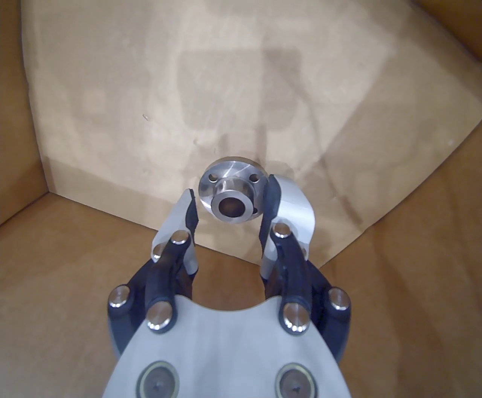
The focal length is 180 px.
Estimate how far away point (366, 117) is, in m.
0.104
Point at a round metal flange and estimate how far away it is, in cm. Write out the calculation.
Location: (231, 185)
Endpoints: (227, 222), (236, 157)
Size in the image = √((236 − 227)² + (222 − 157)²) = 66 px
Real size ≈ 4.6 cm
Distance from the camera = focal length × real size ÷ size in the image = 180 × 4.6 ÷ 66 = 12.5 cm
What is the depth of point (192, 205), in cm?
11.0
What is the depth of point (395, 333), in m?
0.104
